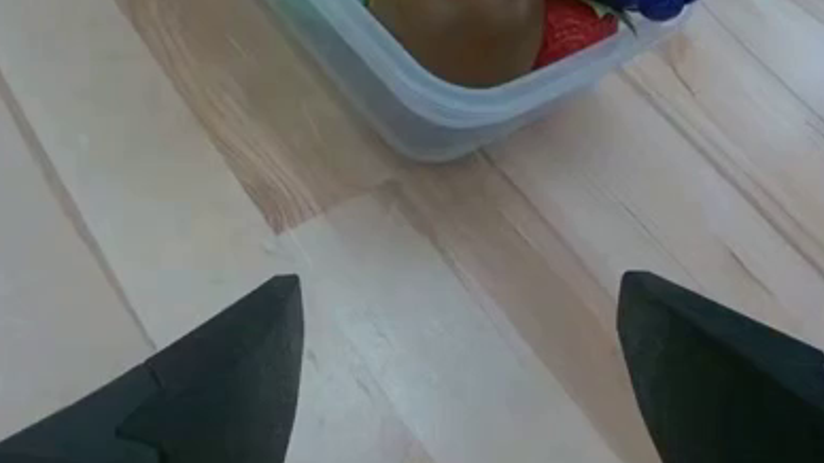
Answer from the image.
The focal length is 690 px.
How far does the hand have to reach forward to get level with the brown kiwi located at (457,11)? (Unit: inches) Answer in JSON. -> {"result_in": 3.6}
